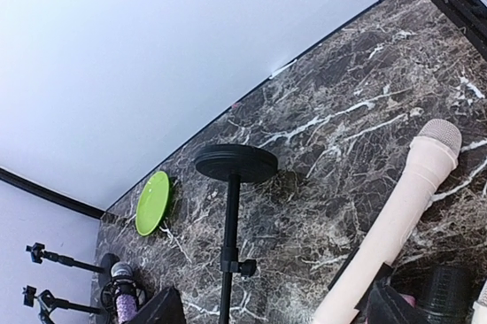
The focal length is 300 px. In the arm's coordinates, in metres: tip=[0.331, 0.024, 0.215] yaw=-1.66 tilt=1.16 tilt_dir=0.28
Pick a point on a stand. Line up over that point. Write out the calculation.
Stand: at (236, 164)
Where the gripper would land: (425, 303)
Error right in the picture ≈ -0.171 m
Error up in the picture ≈ 0.177 m
Picture right, in the arm's axes = (cos(yaw), sin(yaw)) = (cos(-1.66), sin(-1.66)) = (-0.089, -0.996)
Picture up, in the arm's axes = (-sin(yaw), cos(yaw)) = (0.996, -0.089)
Move = error right * picture right + error up * picture up = -0.171 * (-0.089, -0.996) + 0.177 * (0.996, -0.089) = (0.192, 0.155) m
Target = tip + move = (0.331, 0.024) + (0.192, 0.155) = (0.523, 0.179) m
Length of the move = sqrt(0.192^2 + 0.155^2) = 0.247 m
Lined up before moving (within 0.02 m)? 0.247 >= 0.02, so no
